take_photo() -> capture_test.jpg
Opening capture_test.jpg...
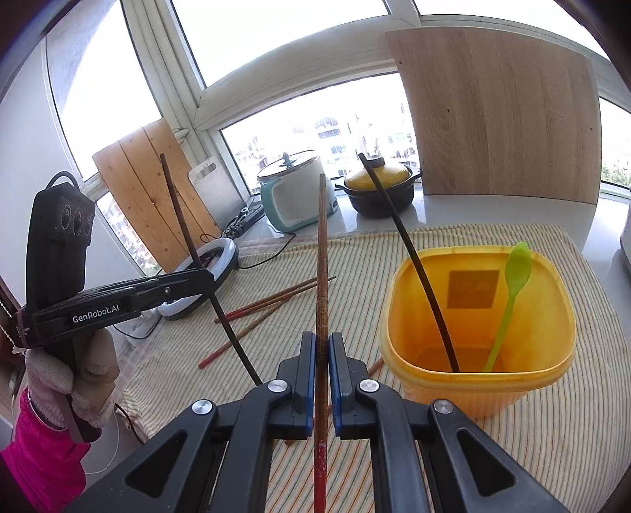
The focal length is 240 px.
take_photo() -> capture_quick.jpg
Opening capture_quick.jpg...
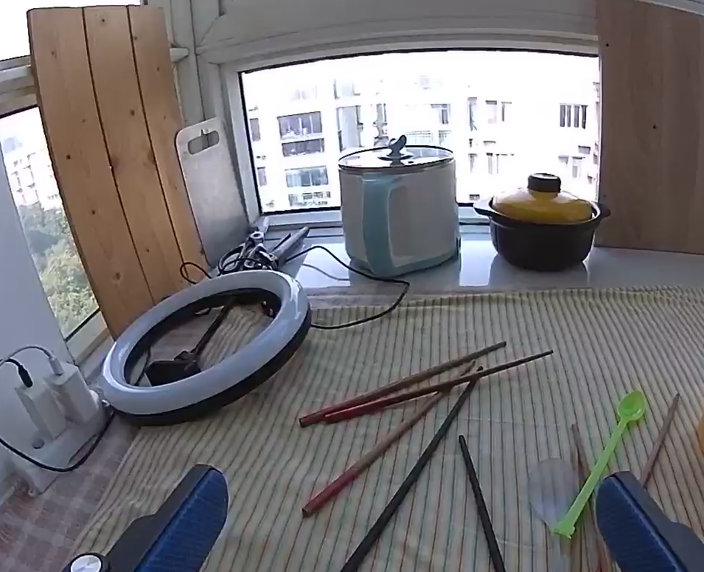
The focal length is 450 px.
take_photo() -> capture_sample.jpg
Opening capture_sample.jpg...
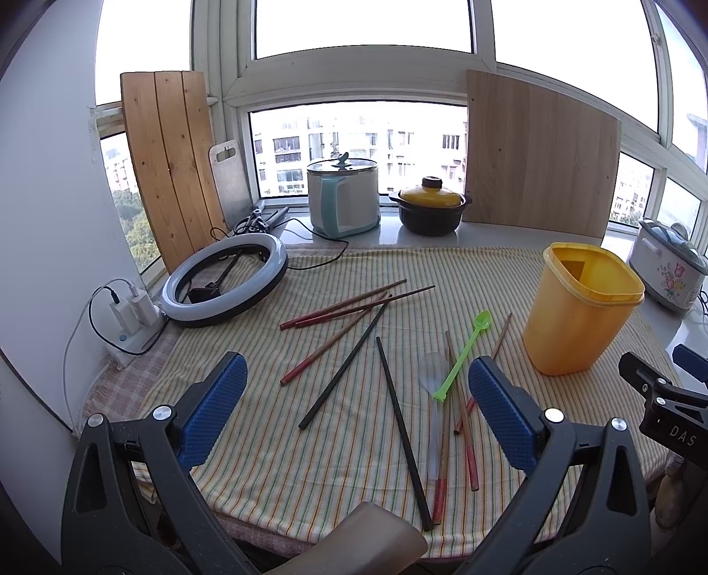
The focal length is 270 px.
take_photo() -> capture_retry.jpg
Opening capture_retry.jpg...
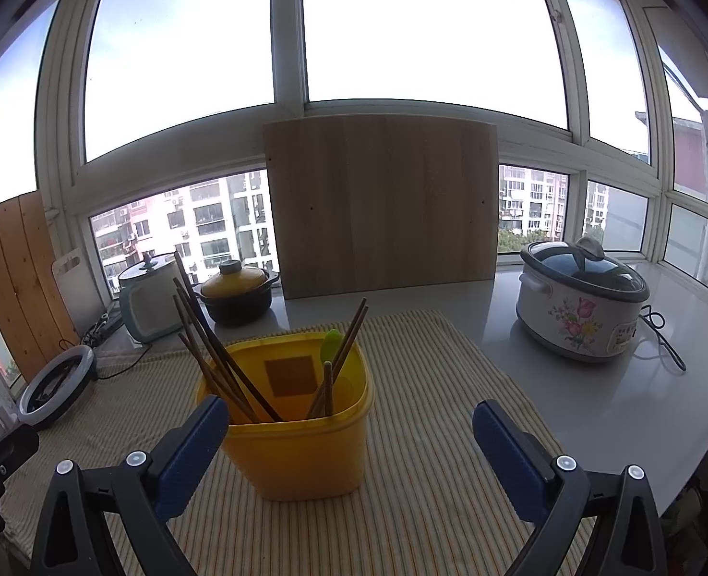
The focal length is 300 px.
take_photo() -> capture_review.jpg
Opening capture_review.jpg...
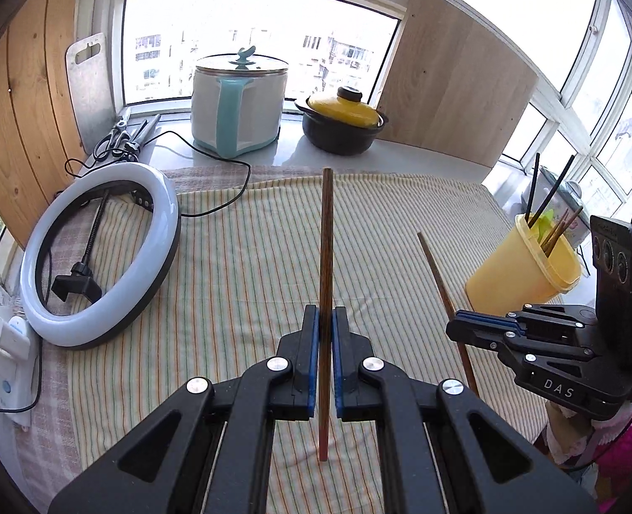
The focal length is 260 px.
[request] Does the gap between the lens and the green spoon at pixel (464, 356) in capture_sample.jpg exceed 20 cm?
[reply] Yes
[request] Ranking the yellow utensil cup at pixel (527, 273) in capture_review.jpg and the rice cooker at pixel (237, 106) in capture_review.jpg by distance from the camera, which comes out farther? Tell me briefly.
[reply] The rice cooker, by depth.
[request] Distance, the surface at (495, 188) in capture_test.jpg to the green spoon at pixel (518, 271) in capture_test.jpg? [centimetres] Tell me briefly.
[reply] Roughly 44.0 cm in a straight line.
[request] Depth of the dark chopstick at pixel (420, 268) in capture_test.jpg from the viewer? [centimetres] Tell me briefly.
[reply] I'd say 18.2 cm.
